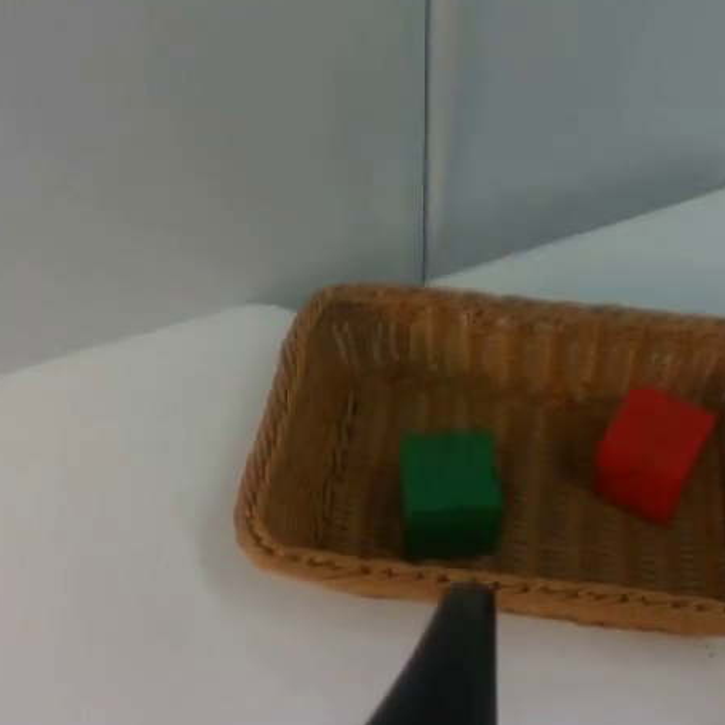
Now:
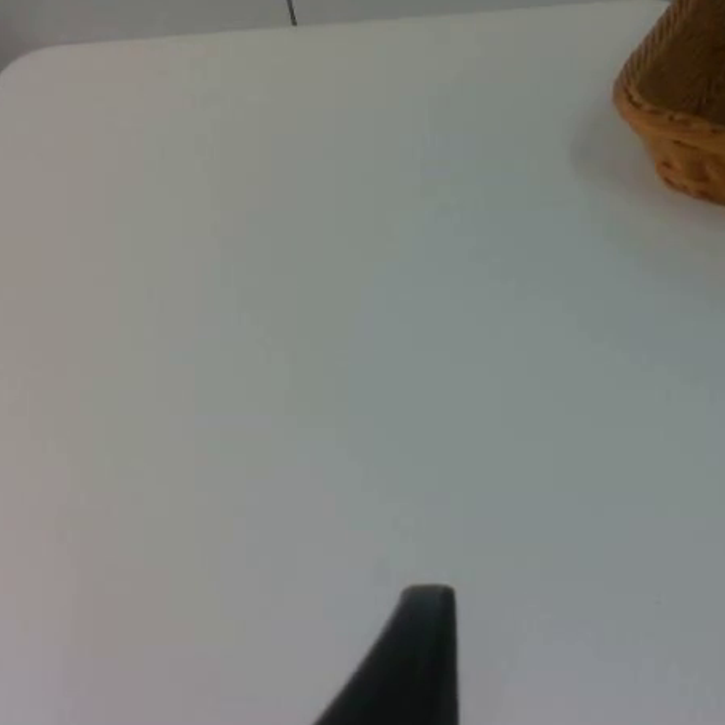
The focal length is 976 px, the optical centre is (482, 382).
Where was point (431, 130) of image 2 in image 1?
[13, 566]
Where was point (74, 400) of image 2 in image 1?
out of view
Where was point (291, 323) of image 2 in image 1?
out of view
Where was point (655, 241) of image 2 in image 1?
[323, 675]
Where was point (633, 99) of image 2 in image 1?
[262, 543]
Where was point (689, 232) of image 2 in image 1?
[358, 649]
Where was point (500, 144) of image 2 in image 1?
[108, 567]
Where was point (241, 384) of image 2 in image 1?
out of view
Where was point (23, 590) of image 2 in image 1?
out of view
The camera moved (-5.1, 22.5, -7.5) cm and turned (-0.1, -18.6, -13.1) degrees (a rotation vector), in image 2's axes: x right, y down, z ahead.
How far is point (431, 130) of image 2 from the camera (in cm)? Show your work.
Same point in image 1: (13, 566)
Lens distortion: small
With the camera's turn undone = (13, 566) rotated by (0.1, 18.6, 13.1) degrees = (333, 480)
Parallax in y = 480 − 130 = 350 px
Pixels from centre = 480 − 382 = 98 px
Depth = (focal length × move down − pixels from centre × move ahead) ÷ parallax = (976 × 22.5 − 98 × (-7.5)) ÷ 350 = (21960 − (-735)) ÷ 350 = 22695 ÷ 350 = 64.8 cm
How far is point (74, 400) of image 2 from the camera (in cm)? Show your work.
Same point in image 1: out of view, so can't triangulate
Depth by eye ≈ 51.3 cm
